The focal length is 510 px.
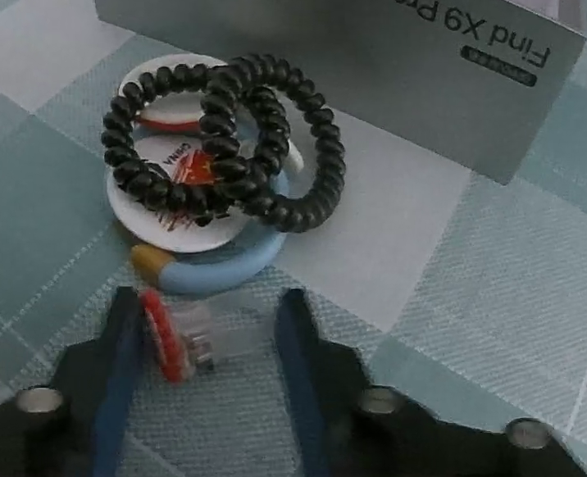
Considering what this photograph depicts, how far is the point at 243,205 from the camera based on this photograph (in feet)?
0.413

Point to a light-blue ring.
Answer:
(240,259)

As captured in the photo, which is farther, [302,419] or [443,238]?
[443,238]

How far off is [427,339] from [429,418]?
5.5 centimetres

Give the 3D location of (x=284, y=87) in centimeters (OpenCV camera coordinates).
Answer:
(-0.2, -4.5, 14.6)

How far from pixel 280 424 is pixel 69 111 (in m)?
0.127

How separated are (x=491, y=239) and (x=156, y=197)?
0.331 ft

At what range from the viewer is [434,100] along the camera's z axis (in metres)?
0.149

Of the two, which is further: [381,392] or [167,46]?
[167,46]

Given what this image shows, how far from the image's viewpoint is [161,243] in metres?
0.130

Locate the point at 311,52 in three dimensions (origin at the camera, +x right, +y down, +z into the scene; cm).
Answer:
(0.7, -6.0, 15.7)

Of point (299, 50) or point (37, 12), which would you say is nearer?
point (299, 50)

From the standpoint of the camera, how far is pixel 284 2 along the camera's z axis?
0.146m

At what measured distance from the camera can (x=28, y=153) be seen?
153 millimetres

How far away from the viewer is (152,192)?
0.421 ft

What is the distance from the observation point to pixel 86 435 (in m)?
0.071

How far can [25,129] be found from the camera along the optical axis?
0.159 metres

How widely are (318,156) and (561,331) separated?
0.093 metres
